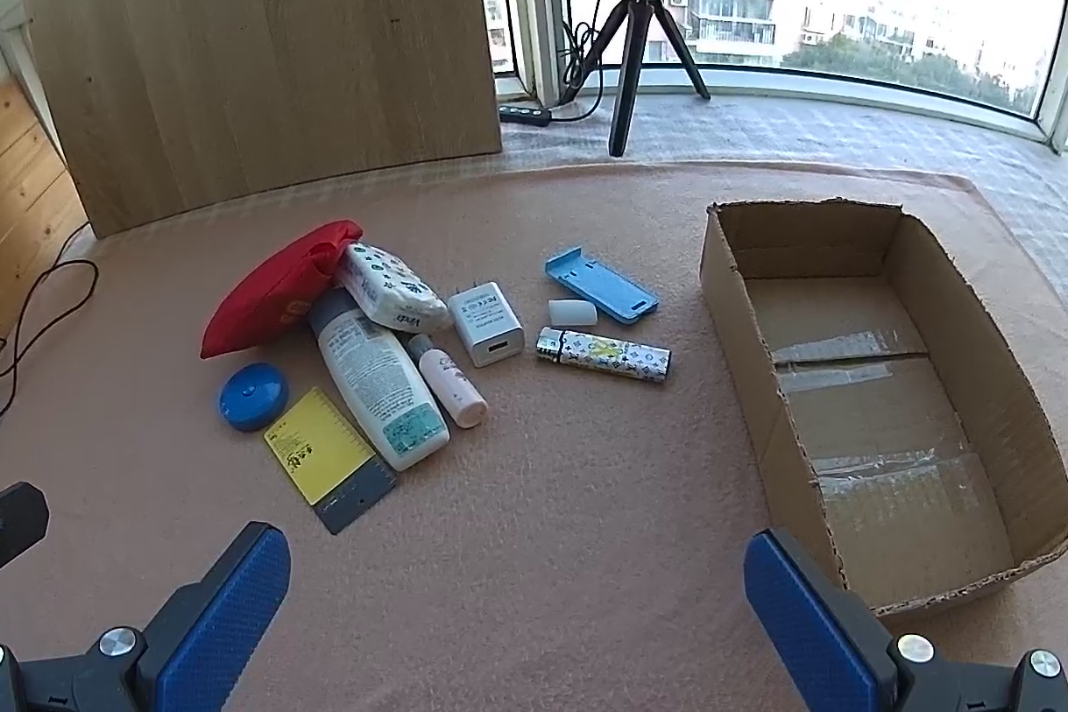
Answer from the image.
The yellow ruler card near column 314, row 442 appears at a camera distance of 31.3 cm.
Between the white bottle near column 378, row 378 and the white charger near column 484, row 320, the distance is 7.5 cm.
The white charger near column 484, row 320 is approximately 3.6 cm in width.
